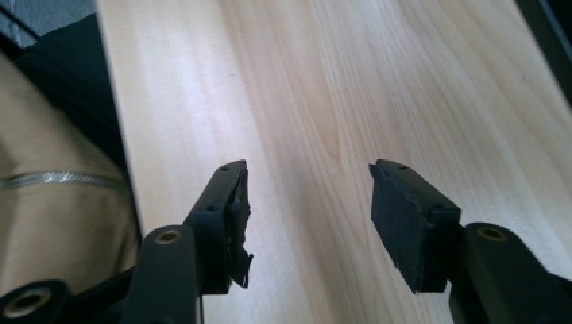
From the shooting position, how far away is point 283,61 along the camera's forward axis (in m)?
0.18

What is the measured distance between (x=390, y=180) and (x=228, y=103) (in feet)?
0.39

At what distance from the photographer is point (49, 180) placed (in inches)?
7.92

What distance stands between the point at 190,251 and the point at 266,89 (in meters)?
0.13

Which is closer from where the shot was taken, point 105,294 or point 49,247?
point 105,294

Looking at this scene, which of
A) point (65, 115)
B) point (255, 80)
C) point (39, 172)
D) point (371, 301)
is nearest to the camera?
point (371, 301)

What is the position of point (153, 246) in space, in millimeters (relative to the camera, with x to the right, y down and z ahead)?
(-29, 18, 63)

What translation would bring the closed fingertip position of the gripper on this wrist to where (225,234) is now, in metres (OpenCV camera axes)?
(-0.024, 0.011, -0.040)

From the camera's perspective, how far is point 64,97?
267mm

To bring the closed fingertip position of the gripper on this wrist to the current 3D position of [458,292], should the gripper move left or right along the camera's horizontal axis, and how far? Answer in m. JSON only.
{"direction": "right", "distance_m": 0.031}

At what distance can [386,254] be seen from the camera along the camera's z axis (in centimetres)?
15.4

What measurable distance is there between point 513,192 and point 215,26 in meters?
0.20

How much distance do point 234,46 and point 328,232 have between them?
0.417 feet

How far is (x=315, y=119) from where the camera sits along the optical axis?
0.559ft

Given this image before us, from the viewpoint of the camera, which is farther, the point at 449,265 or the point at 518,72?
the point at 518,72

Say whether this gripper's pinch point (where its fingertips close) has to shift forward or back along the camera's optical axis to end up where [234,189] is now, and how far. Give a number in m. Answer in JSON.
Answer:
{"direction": "back", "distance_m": 0.029}

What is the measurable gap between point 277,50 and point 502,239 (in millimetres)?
154

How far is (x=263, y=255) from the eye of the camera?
0.16 m

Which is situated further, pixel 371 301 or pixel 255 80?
pixel 255 80

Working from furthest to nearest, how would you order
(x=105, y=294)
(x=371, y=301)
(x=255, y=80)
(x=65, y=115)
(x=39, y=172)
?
(x=65, y=115), (x=39, y=172), (x=255, y=80), (x=371, y=301), (x=105, y=294)

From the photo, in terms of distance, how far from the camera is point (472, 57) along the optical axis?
166mm

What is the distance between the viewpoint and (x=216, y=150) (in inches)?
6.85

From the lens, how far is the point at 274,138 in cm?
17.1

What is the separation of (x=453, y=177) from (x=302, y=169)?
8.1cm

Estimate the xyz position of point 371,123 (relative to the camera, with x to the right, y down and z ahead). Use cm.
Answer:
(4.9, -2.2, 16.6)

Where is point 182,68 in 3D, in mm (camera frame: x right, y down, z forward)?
(-65, -60, 186)

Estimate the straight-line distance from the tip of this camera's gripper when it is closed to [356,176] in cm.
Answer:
5.8
